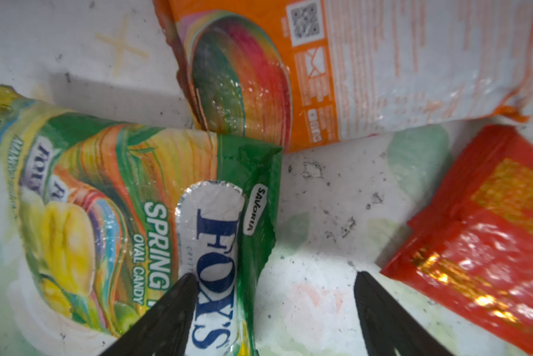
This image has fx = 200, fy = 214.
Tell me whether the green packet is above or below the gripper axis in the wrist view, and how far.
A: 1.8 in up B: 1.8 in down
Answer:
A
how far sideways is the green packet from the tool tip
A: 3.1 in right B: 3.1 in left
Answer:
B
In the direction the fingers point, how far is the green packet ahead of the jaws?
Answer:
0.7 in
